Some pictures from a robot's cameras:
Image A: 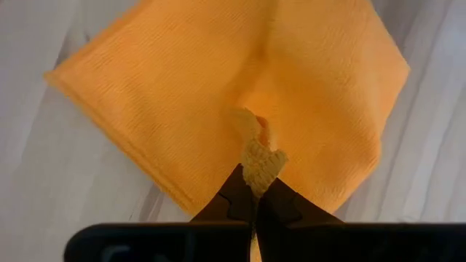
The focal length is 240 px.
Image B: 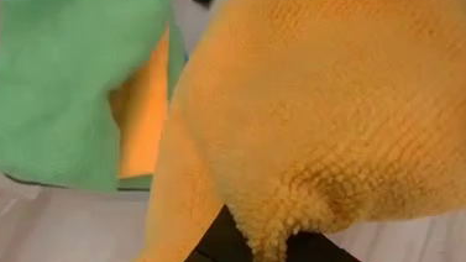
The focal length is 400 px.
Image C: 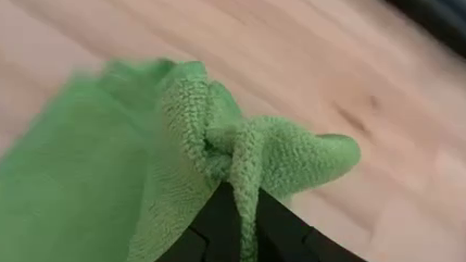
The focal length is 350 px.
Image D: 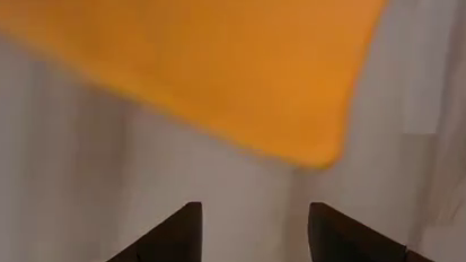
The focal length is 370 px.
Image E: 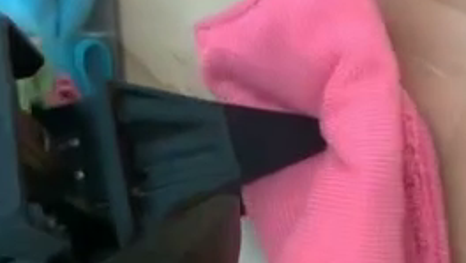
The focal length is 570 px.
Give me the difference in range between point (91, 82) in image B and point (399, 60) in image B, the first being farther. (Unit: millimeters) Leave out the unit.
163

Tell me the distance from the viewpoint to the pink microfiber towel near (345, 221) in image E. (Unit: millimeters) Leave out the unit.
190

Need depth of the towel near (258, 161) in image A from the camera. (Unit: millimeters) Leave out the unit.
89

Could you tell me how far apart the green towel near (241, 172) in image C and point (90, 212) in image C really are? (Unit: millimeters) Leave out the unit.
98

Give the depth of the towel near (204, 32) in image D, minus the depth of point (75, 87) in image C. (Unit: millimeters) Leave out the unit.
44

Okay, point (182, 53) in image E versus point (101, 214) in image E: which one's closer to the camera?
point (101, 214) in image E

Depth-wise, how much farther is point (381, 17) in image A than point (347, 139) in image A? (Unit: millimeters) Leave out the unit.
29

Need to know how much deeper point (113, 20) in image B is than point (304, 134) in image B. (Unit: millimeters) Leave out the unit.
175

